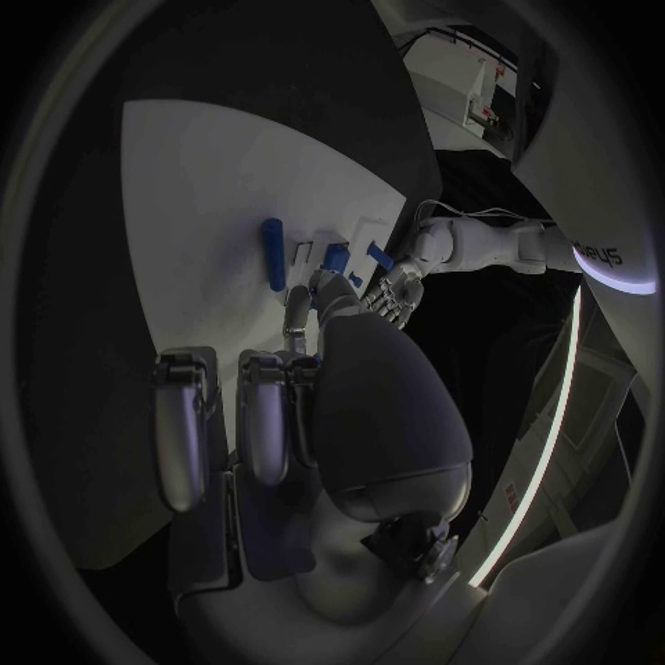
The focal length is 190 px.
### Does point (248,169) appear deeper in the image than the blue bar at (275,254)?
no

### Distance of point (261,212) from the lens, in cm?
The depth of point (261,212) is 11.7 centimetres.

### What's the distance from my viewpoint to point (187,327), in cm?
From the lens, point (187,327) is about 11.6 centimetres away.

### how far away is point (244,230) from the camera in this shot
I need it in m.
Looking through the camera, point (244,230) is about 0.115 metres away.

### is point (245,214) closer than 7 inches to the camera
yes

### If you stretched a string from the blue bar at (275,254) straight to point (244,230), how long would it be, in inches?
Going straight from the blue bar at (275,254) to point (244,230) covers 1.0 inches.

